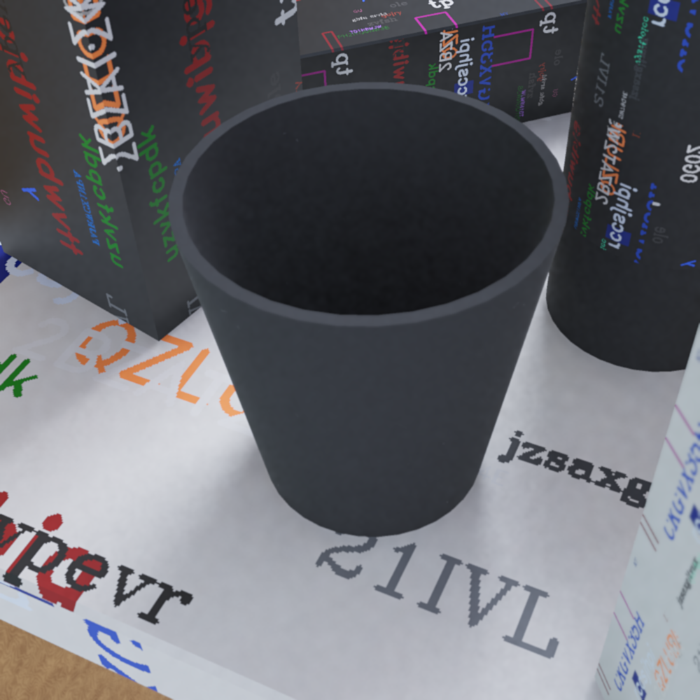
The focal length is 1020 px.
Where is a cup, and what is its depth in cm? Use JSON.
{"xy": [370, 245], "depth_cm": 27.6}
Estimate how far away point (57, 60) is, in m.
0.26
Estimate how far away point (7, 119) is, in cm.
29.0
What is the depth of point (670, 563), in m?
0.18
